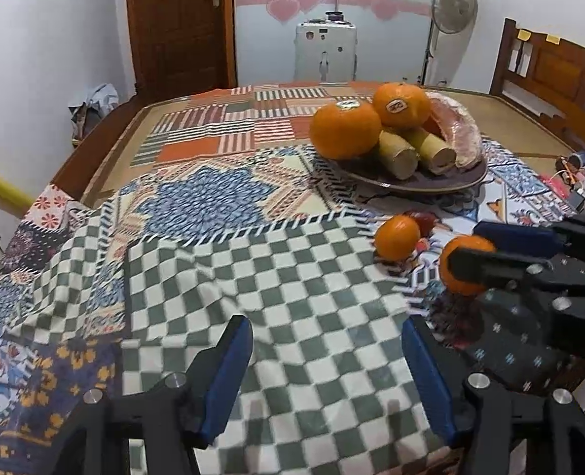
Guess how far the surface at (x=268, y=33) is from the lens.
68.8 inches.
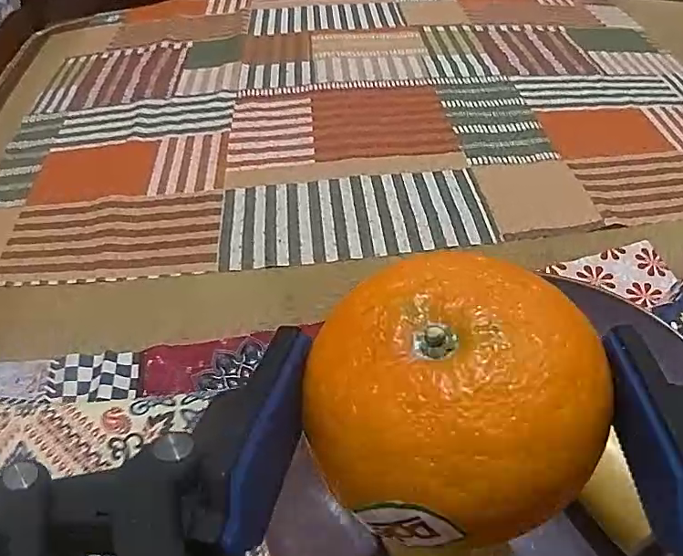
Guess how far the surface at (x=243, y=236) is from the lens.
23.3 inches.
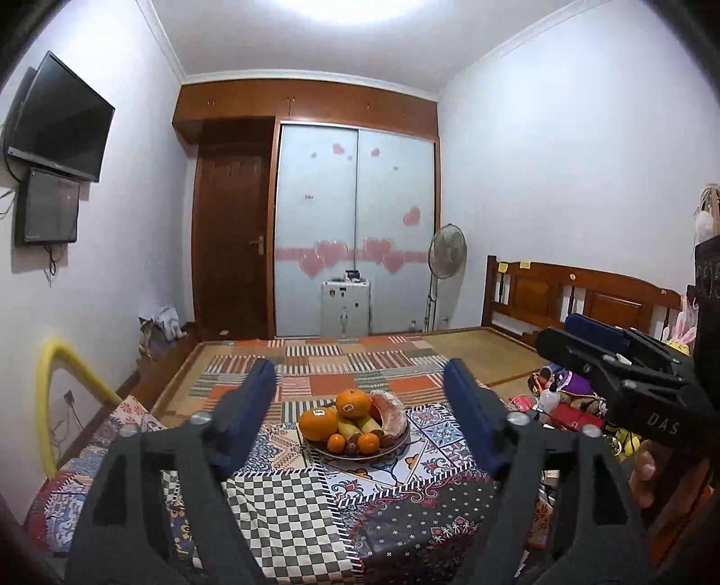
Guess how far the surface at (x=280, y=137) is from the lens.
82.2 inches.
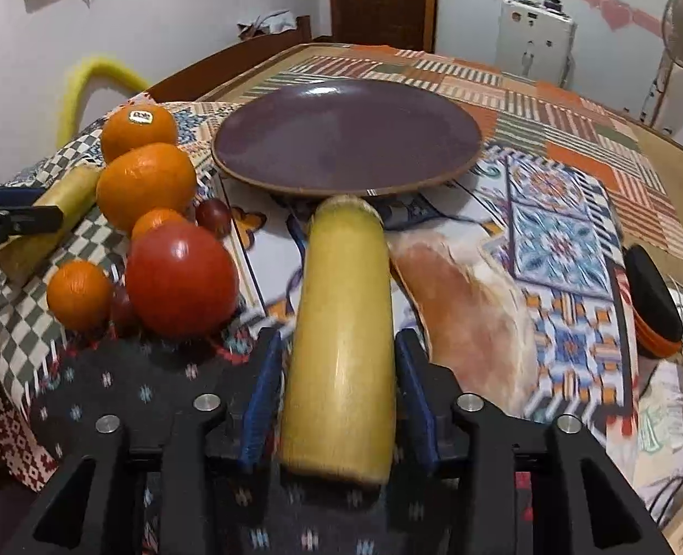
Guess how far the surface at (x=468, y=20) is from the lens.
56.7 inches.
